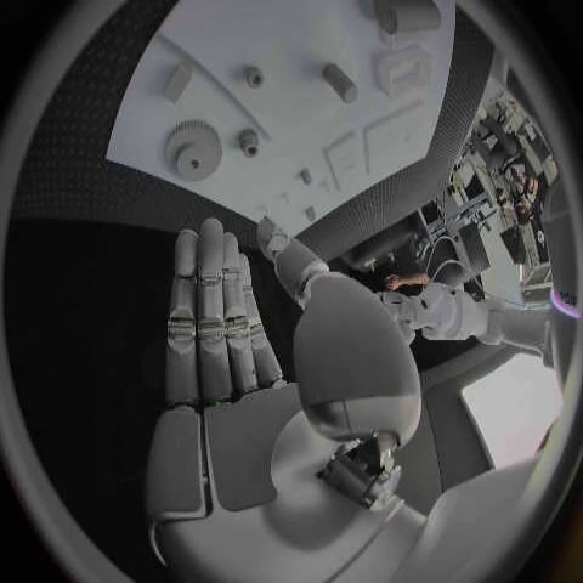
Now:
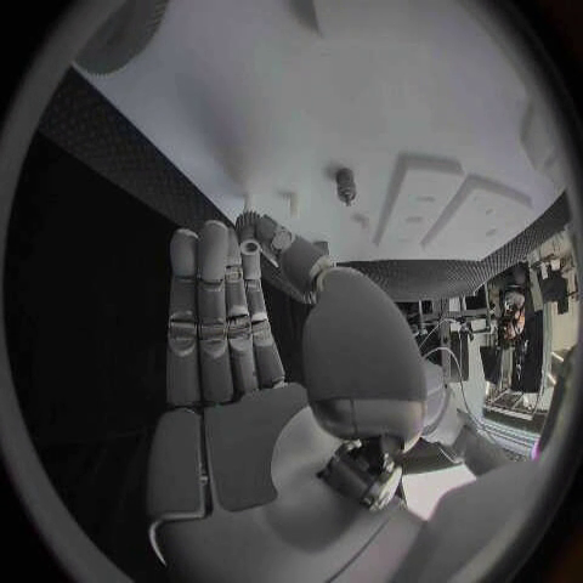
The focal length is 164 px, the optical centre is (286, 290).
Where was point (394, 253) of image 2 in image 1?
[355, 190]
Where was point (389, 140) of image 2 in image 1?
[314, 149]
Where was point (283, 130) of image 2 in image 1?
[273, 172]
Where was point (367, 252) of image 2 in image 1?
[338, 198]
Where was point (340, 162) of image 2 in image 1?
[299, 169]
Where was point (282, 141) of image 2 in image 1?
[273, 176]
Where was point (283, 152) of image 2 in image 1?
[275, 179]
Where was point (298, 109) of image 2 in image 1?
[276, 163]
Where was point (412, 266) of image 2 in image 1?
[376, 190]
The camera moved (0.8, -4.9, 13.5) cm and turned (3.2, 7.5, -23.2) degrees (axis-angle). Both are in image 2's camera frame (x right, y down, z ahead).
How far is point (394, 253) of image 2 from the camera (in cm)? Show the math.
Same point in image 1: (355, 190)
Lens distortion: too large to triangulate
Depth: about 19.9 cm
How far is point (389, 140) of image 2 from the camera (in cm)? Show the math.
Same point in image 1: (314, 149)
Lens distortion: too large to triangulate
Depth: about 7.1 cm
